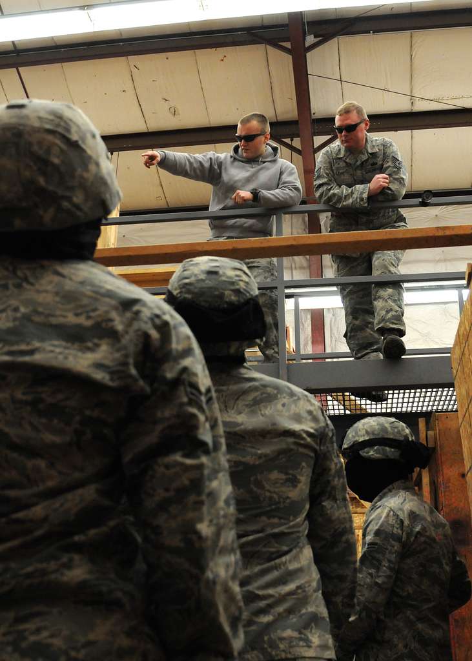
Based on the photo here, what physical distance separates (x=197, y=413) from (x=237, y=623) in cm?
41

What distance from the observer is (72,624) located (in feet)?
5.23

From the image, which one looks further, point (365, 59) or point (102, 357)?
point (365, 59)

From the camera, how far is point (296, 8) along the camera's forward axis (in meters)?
9.41

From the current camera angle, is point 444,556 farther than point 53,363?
Yes

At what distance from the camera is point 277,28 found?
12.4m

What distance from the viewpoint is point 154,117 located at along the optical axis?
45.3ft

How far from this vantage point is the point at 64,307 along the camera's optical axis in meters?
1.76

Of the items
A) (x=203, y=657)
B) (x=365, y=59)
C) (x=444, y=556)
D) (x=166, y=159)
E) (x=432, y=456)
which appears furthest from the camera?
(x=365, y=59)

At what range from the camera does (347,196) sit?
6211 mm

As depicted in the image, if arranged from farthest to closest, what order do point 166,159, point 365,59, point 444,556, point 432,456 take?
point 365,59, point 166,159, point 432,456, point 444,556

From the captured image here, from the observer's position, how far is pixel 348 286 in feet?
21.1

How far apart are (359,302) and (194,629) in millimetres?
4882

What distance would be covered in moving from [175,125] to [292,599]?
1218 centimetres

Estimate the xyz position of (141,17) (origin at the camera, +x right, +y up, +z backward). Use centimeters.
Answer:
(-106, 349, -979)

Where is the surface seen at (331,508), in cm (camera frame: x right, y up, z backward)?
(31, -58, -286)

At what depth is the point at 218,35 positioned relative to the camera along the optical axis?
41.2 feet

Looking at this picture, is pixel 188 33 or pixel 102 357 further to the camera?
pixel 188 33

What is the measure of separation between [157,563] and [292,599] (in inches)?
40.7

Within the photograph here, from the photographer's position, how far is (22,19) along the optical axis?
1001 cm

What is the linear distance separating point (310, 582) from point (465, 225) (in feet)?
11.4

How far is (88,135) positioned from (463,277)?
4.76 metres

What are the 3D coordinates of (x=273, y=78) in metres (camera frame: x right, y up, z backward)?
(0.56, 3.76, -13.08)
